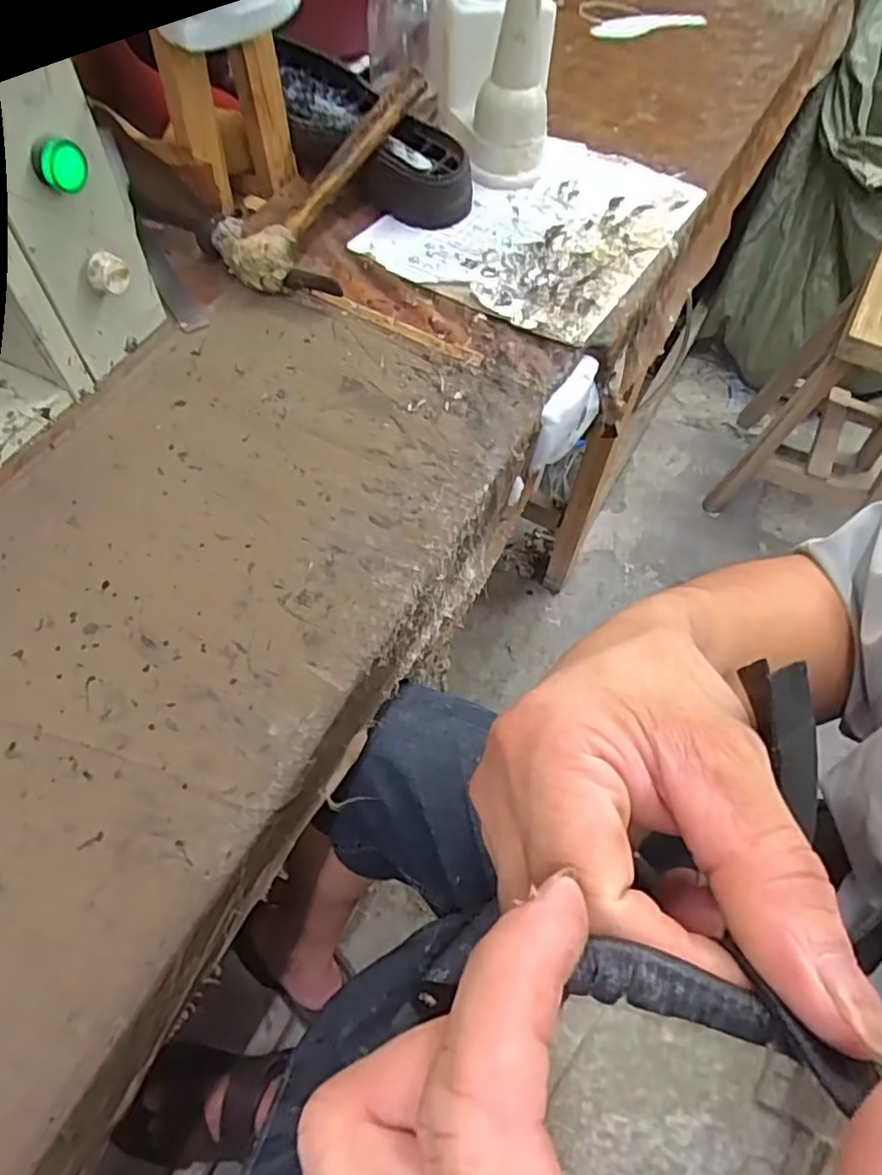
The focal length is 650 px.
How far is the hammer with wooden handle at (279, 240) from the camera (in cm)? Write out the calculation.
Edges: (219, 255), (427, 85)
Real size ≈ 23.8 cm
Size in pixels = √((427 − 219)² + (255 − 85)²) = 269 px
Depth = focal length × real size ÷ size in pixels = 650 × 23.8 ÷ 269 = 57.5 cm
